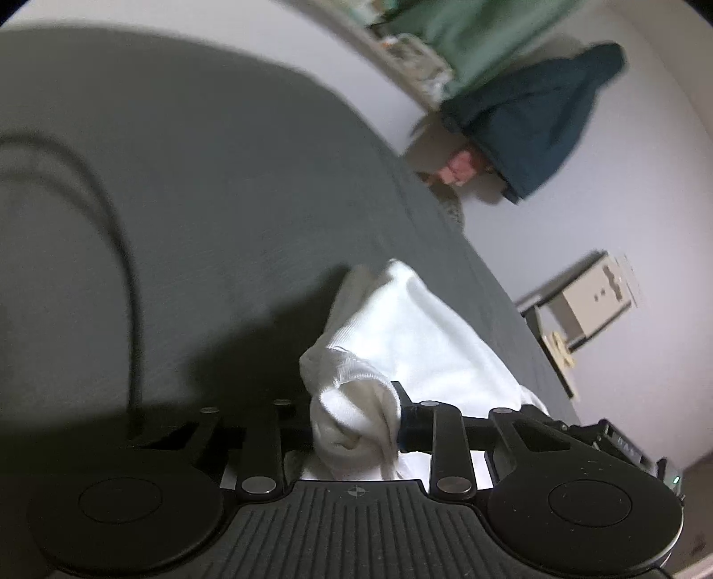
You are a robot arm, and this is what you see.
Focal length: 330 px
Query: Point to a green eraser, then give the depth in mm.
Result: not in view
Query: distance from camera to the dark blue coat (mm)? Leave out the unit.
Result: 1017
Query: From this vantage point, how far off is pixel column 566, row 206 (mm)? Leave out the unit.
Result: 1415
